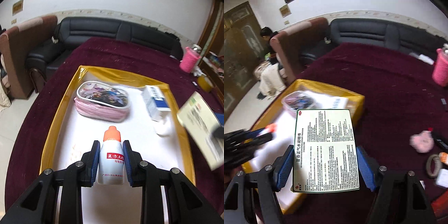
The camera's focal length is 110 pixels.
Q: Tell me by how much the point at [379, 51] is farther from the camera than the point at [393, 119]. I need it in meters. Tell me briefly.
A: 0.204 m farther.
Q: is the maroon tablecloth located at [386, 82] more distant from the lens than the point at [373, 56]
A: Nope.
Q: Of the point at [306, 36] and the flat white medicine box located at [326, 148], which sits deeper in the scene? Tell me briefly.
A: My answer is the point at [306, 36].
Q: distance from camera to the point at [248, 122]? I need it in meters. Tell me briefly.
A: Estimated at 1.401 m.
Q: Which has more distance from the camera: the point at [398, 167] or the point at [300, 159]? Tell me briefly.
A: The point at [398, 167], I'd say.
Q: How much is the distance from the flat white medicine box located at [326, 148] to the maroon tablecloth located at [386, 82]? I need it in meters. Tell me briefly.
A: They're about 0.292 m apart.
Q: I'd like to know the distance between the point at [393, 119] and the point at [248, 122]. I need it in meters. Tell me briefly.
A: Close to 2.056 m.
